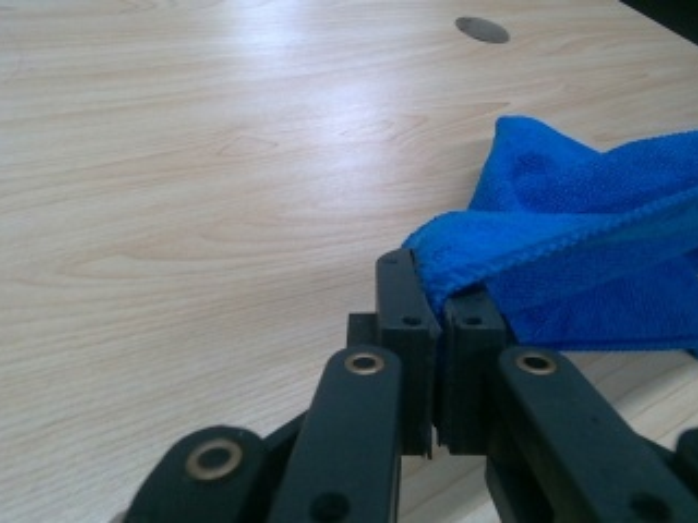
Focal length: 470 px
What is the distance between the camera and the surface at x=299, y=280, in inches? 7.7 inches
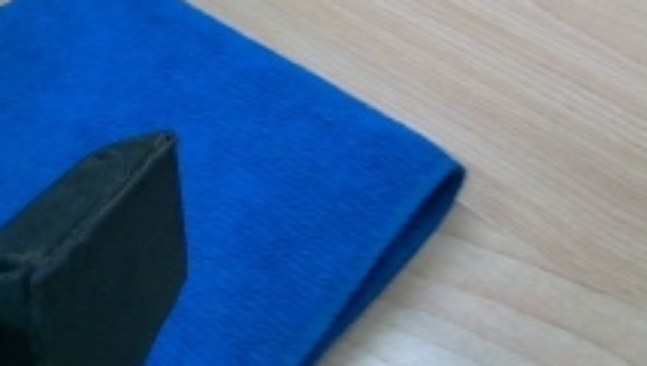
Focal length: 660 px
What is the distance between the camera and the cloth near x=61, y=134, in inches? 7.3 inches
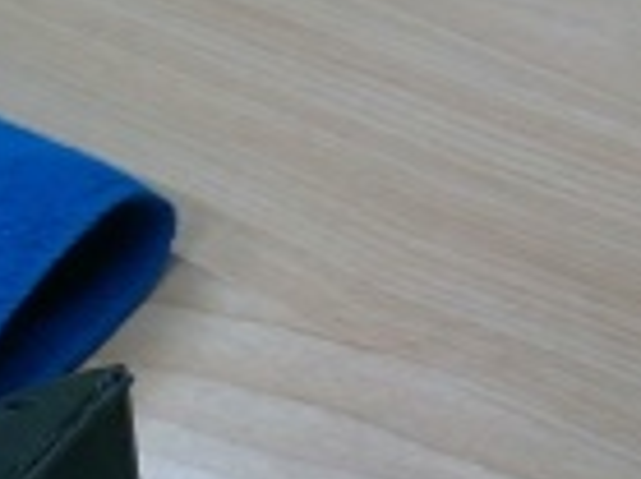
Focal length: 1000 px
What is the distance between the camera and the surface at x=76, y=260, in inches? 7.7 inches
